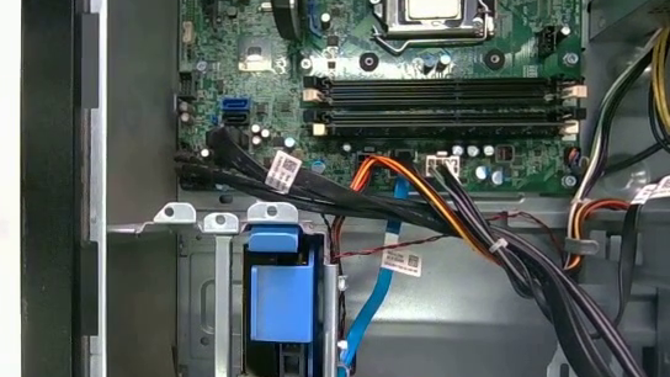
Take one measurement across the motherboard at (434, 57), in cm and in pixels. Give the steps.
True span ≈ 24.5 cm
Opposite edges: (180, 57), (581, 57)
Span in pixels = 581 - 180 = 401 px
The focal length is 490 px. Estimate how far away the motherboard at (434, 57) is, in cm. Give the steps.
Distance from the camera = focal length × true span / span in pixels = 490 × 24.5 / 401 = 29.9 cm
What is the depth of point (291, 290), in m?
0.17
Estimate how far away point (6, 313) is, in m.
0.35
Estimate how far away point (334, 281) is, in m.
0.18
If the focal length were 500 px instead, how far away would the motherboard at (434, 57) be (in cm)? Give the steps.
Distance from the camera = focal length × true span / span in pixels = 500 × 24.5 / 401 = 30.5 cm
